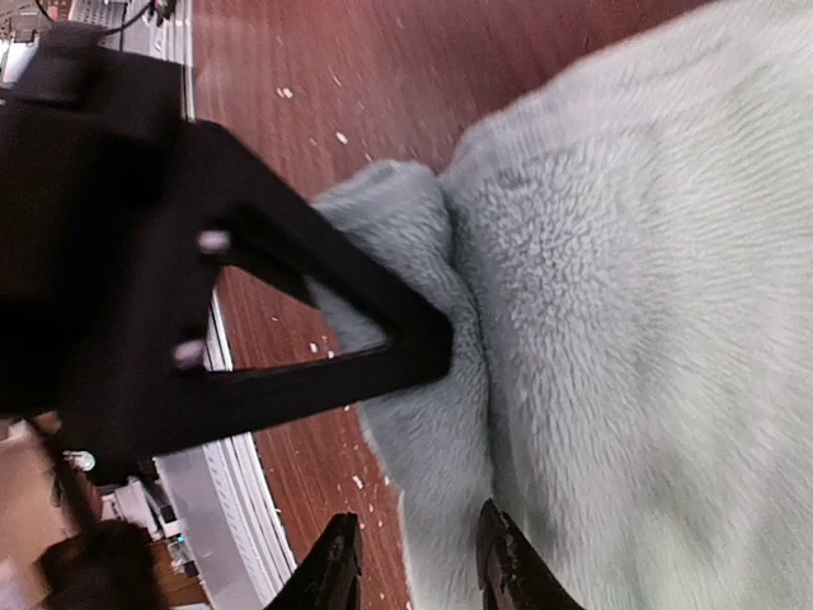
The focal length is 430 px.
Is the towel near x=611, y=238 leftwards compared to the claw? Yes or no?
No
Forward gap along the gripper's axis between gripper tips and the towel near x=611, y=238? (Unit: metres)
About 0.026 metres.
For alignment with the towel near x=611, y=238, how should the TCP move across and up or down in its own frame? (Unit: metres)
0.043 metres to the right / 0.064 metres up.
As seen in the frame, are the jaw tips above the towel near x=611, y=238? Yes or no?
No.
